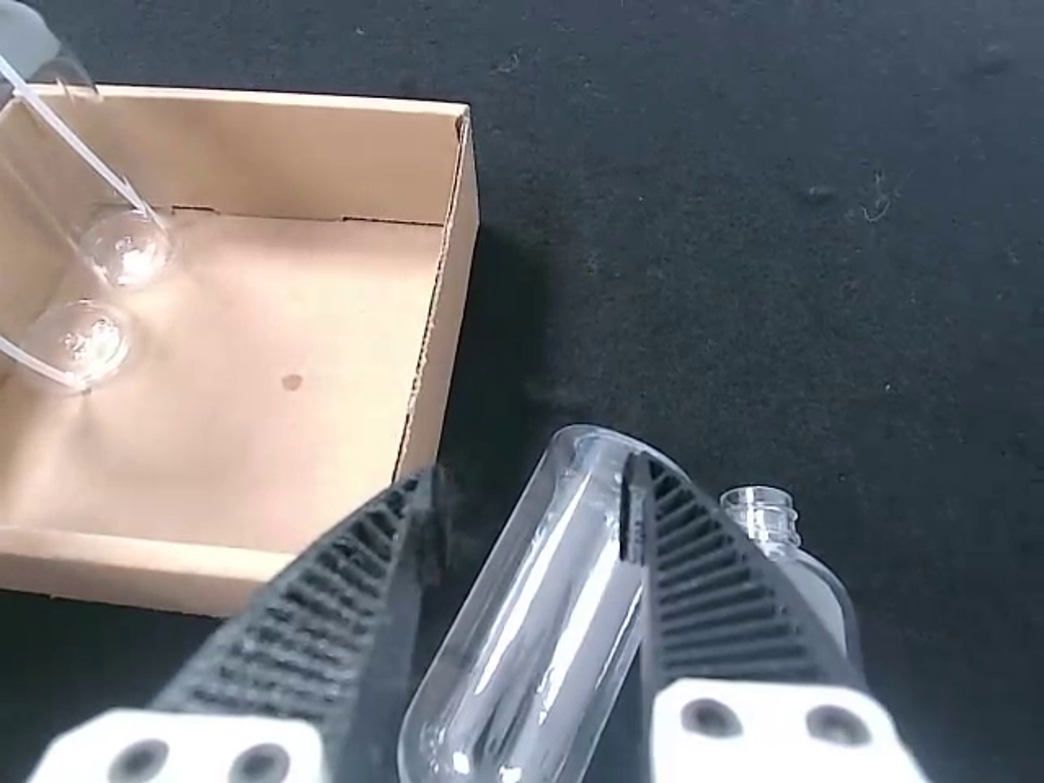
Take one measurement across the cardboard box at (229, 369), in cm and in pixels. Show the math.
Physical span ≈ 15.1 cm
Edge pixels: (201, 612), (263, 93)
Span in pixels = √((263 − 201)² + (612 − 93)²) = 523 px
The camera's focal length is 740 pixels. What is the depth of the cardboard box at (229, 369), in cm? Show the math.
Depth = focal length × physical span / span in pixels = 740 × 15.1 / 523 = 21.4 cm
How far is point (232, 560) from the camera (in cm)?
16.0
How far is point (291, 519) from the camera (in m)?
0.214
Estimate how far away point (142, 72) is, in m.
0.320
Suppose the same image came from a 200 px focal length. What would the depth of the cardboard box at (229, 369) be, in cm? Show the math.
Depth = focal length × physical span / span in pixels = 200 × 15.1 / 523 = 5.8 cm
